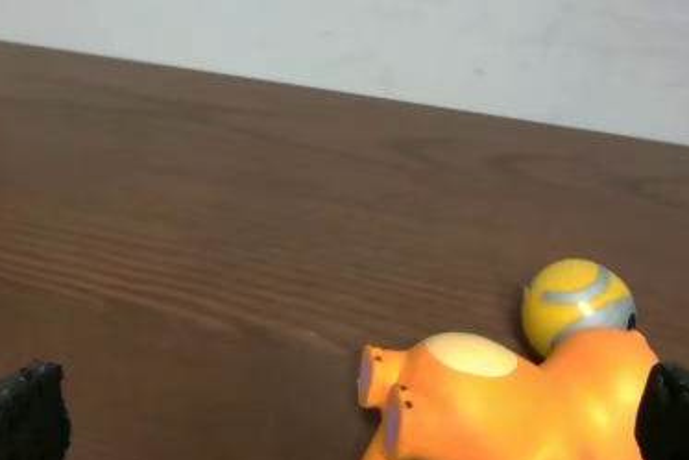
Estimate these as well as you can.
<question>Taking min over x of the image's centre point and the orange toy animal, which would be picked, the centre or the object?</question>
<answer>The centre</answer>
<question>When laying out callouts, which side of the yellow ball, left or right, is farther from the gripper?</question>
<answer>Right</answer>
<question>If you push the orange toy animal sideways from its left side, as seen from the camera, does it move away from the gripper or toward the gripper?</question>
<answer>Away from the gripper</answer>
<question>If this image were split down the middle into two tiles, which tile would lack the yellow ball, right or left?</question>
<answer>Left</answer>
